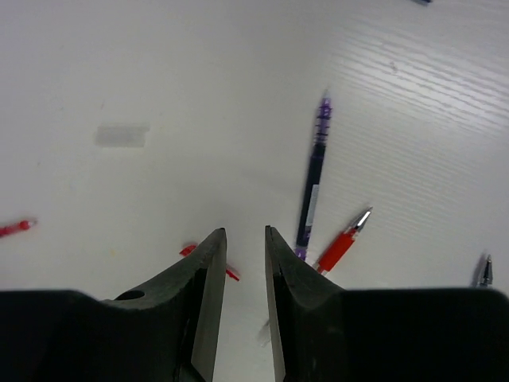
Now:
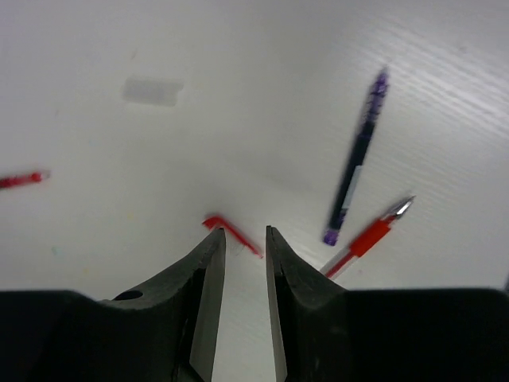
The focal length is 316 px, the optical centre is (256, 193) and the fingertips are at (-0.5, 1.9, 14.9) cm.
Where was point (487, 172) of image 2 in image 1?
[436, 178]
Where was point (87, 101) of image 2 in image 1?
[65, 150]
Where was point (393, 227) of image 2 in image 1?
[356, 238]
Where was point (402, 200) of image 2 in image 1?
[361, 212]
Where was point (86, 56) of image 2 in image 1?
[59, 109]
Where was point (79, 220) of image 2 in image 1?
[67, 261]
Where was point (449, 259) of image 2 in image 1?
[414, 264]
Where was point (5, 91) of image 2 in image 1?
out of view
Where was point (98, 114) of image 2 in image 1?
[75, 161]
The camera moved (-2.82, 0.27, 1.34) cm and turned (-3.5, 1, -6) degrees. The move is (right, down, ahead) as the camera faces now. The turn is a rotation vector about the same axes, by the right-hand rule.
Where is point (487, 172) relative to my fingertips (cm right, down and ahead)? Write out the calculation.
In image 1: (436, 178)
Lens distortion: small
With the camera's turn undone = (436, 178) rotated by (3.5, -1, 6) degrees = (431, 177)
Parallax in x = 431 - 487 = -56 px
Pixels from centre = 431 - 256 = 175 px
Depth = (focal length × move right - pixels from centre × move ahead) / parallax = (316 × (-2.82) - 175 × 1.34) / (-56) = (-891.12 - 234.5) / (-56) = -1125.62 / (-56) = 20.1 cm
Right of the camera ≈ 15.0 cm
Down from the camera ≈ -1.4 cm
From the fingertips = (right, down, depth) - fingertips = (15.0, -1.4, 20.1) - (-0.5, 1.9, 14.9) = (15.5, -3.3, 5.2) cm
Is that point where the fingertips would close? no
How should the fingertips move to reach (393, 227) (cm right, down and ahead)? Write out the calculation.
In image 1: (356, 238)
Lens distortion: small
With the camera's turn undone = (356, 238) rotated by (3.5, -1, 6) degrees = (345, 228)
Parallax in x = 345 - 393 = -48 px
Pixels from centre = 345 - 256 = 89 px
Depth = (focal length × move right - pixels from centre × move ahead) / parallax = (316 × (-2.82) - 89 × 1.34) / (-48) = (-891.12 - 119.26) / (-48) = -1010.38 / (-48) = 21.0 cm
Right of the camera = (x - centre x) × depth / focal length = (393 - 256) × 21.0 / 316 = 9.1 cm
Down from the camera = (y - centre y) × depth / focal length = (227 - 193) × 21.0 / 316 = 2.3 cm
From the fingertips = (right, down, depth) - fingertips = (9.1, 2.3, 21.0) - (-0.5, 1.9, 14.9) = (9.6, 0.4, 6.1) cm
Is that point where the fingertips would close? no
